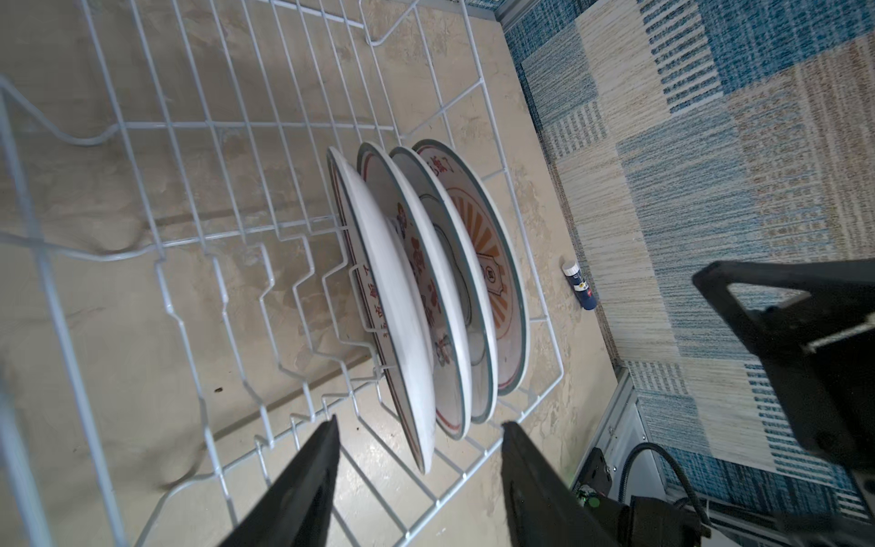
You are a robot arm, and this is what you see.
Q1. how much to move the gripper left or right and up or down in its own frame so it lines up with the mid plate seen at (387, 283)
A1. 12 millimeters left; 25 millimeters up

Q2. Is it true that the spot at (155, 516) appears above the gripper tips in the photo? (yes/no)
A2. no

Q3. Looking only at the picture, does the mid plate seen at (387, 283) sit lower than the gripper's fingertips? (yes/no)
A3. no

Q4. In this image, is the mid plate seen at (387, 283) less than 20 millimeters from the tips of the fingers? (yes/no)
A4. no

